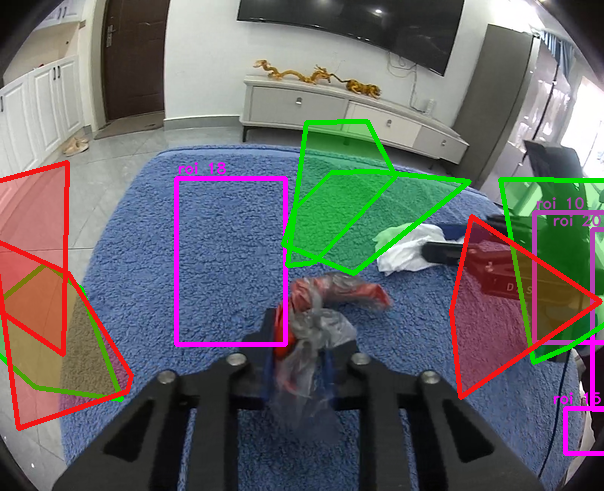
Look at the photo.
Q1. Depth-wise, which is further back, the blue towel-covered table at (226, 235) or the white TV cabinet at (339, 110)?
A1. The white TV cabinet

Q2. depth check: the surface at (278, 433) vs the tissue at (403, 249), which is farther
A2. The tissue at (403, 249)

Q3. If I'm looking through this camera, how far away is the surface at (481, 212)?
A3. 306 millimeters

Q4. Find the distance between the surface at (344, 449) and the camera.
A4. 92 millimeters

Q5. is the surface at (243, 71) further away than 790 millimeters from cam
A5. Yep

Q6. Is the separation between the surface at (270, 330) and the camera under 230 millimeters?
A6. Yep

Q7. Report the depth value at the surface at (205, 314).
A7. 130 millimeters

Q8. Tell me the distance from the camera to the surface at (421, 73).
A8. 1195 millimeters

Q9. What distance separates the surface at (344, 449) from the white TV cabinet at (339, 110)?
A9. 1529 millimeters

